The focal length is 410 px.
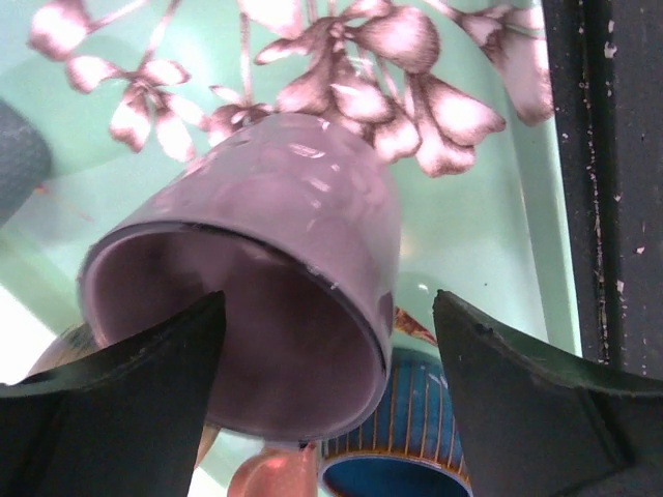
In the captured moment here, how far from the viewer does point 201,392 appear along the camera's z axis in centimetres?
12.2

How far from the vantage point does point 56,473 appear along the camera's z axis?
2.48 inches

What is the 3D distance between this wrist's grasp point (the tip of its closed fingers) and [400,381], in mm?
80

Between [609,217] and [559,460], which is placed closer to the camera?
[559,460]

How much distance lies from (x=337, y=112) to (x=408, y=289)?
3.67 inches

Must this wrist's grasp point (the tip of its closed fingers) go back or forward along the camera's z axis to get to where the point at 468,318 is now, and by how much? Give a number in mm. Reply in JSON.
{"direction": "back", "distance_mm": 35}

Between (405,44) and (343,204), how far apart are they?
6.3 centimetres

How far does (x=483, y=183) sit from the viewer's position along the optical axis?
0.524 ft

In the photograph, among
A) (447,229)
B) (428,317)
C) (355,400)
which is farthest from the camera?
(428,317)

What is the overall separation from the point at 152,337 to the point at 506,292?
155mm

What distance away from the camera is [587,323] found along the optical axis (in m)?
0.19

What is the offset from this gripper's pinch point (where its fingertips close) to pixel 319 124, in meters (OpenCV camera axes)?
(-0.004, -0.066, 0.004)

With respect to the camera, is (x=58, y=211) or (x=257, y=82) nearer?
(x=257, y=82)

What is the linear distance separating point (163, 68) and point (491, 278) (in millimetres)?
166

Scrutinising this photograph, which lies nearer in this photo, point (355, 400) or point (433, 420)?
point (355, 400)

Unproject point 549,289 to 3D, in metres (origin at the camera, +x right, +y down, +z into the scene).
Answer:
(0.096, 0.017, 0.181)

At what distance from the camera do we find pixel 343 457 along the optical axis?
0.19 meters

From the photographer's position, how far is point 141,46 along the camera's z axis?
154mm

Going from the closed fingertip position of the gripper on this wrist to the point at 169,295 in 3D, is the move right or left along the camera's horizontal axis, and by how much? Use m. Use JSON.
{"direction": "left", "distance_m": 0.059}

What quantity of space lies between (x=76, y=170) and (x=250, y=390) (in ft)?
0.47

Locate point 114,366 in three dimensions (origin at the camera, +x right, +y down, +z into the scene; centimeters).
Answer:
(-4.5, 2.3, 8.2)

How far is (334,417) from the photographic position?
0.417 ft

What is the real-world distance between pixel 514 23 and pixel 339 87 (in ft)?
0.20

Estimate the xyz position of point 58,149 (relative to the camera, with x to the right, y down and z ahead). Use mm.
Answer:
(-133, -49, 192)

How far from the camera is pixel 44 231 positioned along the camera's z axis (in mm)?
231

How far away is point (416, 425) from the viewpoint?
18.5cm

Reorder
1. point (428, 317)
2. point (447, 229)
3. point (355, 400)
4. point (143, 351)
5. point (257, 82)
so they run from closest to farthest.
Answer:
point (143, 351), point (355, 400), point (257, 82), point (447, 229), point (428, 317)
